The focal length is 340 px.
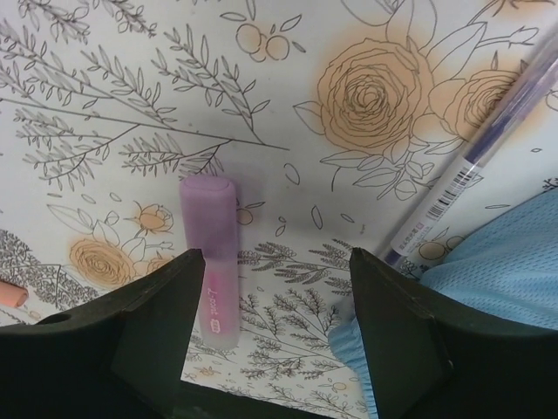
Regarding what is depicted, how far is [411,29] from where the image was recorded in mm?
110

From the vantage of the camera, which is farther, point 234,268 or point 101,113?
point 234,268

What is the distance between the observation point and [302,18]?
11.3 centimetres

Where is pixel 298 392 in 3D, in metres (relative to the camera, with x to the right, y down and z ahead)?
(0.014, 0.129, 0.246)

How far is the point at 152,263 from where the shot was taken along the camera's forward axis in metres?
0.191

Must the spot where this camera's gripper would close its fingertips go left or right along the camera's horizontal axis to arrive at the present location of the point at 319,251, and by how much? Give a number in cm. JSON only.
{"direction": "right", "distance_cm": 2.1}

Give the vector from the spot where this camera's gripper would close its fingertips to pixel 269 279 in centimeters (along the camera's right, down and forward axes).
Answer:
(-0.4, 1.7, 3.5)

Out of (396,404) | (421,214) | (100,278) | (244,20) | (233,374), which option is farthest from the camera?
(233,374)

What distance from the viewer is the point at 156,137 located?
146 millimetres

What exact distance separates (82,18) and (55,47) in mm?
18

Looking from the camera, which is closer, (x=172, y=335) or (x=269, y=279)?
(x=172, y=335)

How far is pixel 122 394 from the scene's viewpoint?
0.245 feet

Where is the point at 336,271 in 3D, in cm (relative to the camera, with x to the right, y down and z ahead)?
(2.9, 2.9, 17.4)

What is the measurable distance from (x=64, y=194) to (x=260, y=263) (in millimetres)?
106

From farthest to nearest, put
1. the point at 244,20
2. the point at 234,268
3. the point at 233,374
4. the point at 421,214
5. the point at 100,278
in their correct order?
1. the point at 233,374
2. the point at 100,278
3. the point at 234,268
4. the point at 421,214
5. the point at 244,20

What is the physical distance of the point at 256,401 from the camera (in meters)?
0.263

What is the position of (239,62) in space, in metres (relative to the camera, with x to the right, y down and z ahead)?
(-0.015, -0.055, 0.124)

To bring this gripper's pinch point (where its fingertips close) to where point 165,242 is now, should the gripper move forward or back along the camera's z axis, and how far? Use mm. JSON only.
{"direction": "forward", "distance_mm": 31}

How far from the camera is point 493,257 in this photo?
12.8 cm

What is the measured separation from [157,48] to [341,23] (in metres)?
0.067

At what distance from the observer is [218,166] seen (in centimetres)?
15.0

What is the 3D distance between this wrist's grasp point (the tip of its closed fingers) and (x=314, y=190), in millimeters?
33

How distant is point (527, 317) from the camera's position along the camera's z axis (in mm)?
133

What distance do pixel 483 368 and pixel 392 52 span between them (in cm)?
10.0

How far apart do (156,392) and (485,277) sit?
0.120 m

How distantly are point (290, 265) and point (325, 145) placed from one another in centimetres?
6.8

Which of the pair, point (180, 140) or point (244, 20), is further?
point (180, 140)
